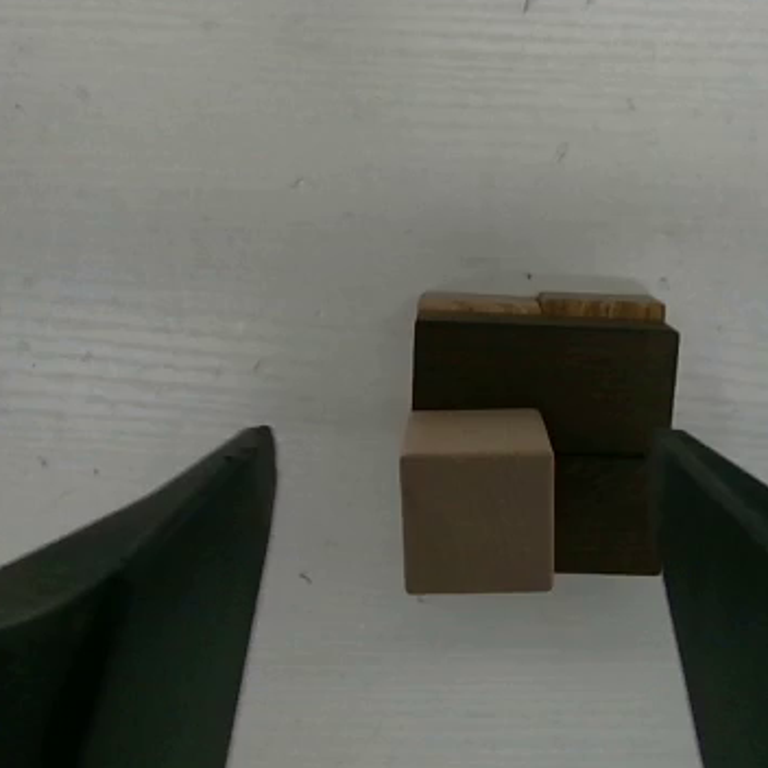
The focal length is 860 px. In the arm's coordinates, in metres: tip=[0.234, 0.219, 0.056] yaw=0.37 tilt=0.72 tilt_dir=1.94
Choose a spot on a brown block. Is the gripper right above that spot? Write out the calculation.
Brown block: pixel (476, 468)
Where the gripper would land: (472, 380)
Gap right in the picture ≈ 0.001 m
Gap up in the picture ≈ -0.008 m
Picture right, in the arm's axes = (cos(yaw), sin(yaw)) = (cos(0.37), sin(0.37)) = (0.932, 0.362)
Picture up, in the arm's axes = (-sin(yaw), cos(yaw)) = (-0.362, 0.932)
Move = gap right × picture right + gap up × picture up = 0.001 × (0.932, 0.362) + (-0.008) × (-0.362, 0.932) = (0.004, -0.007) m
Goal = tip + move = (0.234, 0.219) + (0.004, -0.007) = (0.238, 0.212) m
Length of the move = √(0.004² + (-0.007)²) = 0.008 m
Lined up (within 0.02 m)? 0.008 < 0.02, so yes
